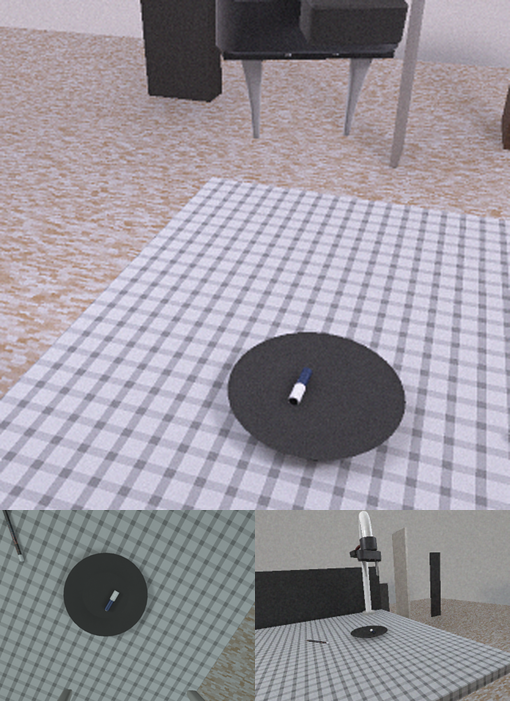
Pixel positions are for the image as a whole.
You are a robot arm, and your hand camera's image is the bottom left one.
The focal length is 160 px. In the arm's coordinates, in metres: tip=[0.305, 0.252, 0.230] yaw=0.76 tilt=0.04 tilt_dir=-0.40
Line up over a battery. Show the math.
Battery: pixel (111, 601)
Spot straight below the gripper: (115, 608)
Gap right in the picture ≈ -0.007 m
Gap up in the picture ≈ 0.019 m
Picture right, in the arm's axes = (cos(yaw), sin(yaw)) = (cos(0.76), sin(0.76)) = (0.725, 0.689)
Picture up, in the arm's axes = (-sin(yaw), cos(yaw)) = (-0.689, 0.725)
Move = gap right × picture right + gap up × picture up = -0.007 × (0.725, 0.689) + 0.019 × (-0.689, 0.725) = (-0.018, 0.009) m
Goal = tip + move = (0.305, 0.252) + (-0.018, 0.009) = (0.287, 0.261) m
Length of the move = √((-0.018)² + 0.009²) = 0.02012 m
Already lined up (within 0.02 m)? 0.02012 ≥ 0.02, so no
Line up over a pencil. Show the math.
Pencil: pixel (13, 535)
Spot straight below the gripper: (115, 608)
Gap right in the picture ≈ -0.196 m
Gap up in the picture ≈ 0.144 m
Picture right, in the arm's axes = (cos(yaw), sin(yaw)) = (cos(0.76), sin(0.76)) = (0.725, 0.689)
Picture up, in the arm's axes = (-sin(yaw), cos(yaw)) = (-0.689, 0.725)
Move = gap right × picture right + gap up × picture up = -0.196 × (0.725, 0.689) + 0.144 × (-0.689, 0.725) = (-0.241, -0.031) m
Goal = tip + move = (0.305, 0.252) + (-0.241, -0.031) = (0.064, 0.221) m
Length of the move = √((-0.241)² + (-0.031)²) = 0.243 m
Already lined up (within 0.02 m)? 0.243 ≥ 0.02, so no
